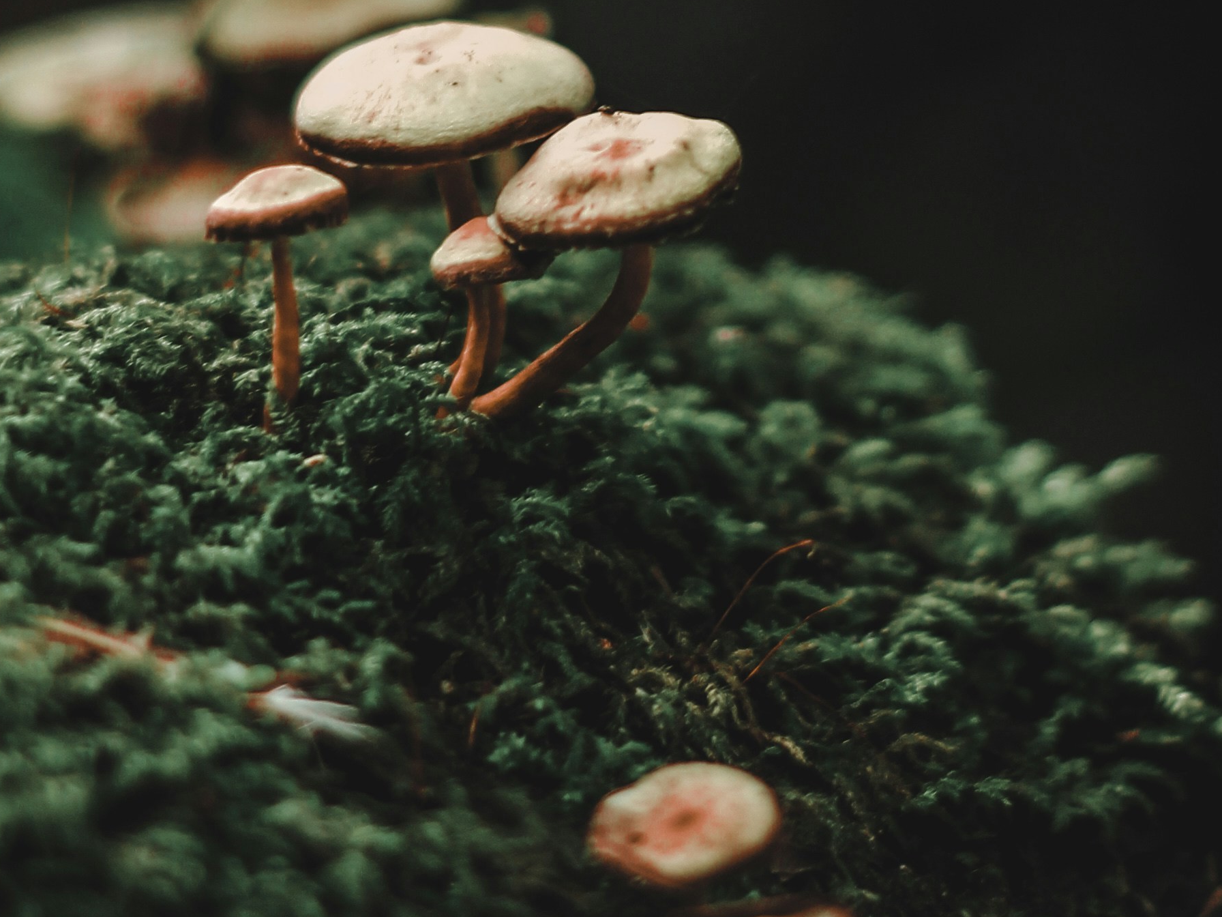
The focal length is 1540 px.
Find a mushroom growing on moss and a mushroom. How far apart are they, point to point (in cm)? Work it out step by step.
Mushroom growing on moss: pixel (607, 214), depth ≈ 14.2 cm
Mushroom: pixel (443, 120), depth ≈ 15.4 cm
Gap across the image ≈ 1.8 cm
Depth gap = 15.4 - 14.2 = 1.2 cm
Distance = √(gap across the image² + depth gap²) = √(1.8² + 1.2²) = 2.2 cm
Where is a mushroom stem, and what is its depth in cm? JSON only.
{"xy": [575, 344], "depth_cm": 16.4}
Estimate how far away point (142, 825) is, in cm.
12.5
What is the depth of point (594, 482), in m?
0.168
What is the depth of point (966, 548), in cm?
19.3
